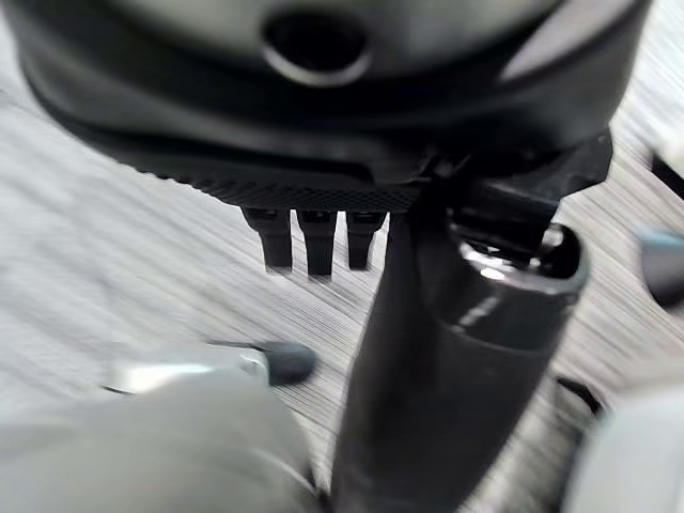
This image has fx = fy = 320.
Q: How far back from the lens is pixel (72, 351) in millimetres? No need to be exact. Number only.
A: 491
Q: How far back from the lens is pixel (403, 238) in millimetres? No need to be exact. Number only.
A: 69
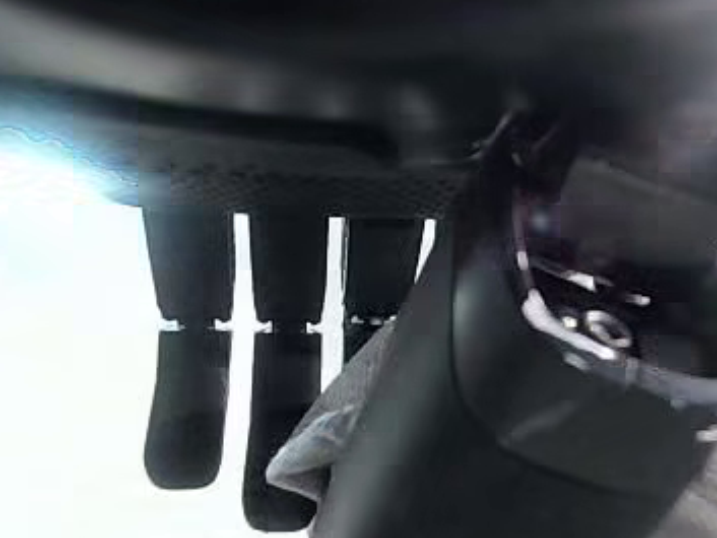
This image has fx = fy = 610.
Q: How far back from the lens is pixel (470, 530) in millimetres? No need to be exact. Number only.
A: 62
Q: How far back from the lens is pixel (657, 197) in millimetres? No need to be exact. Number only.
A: 61
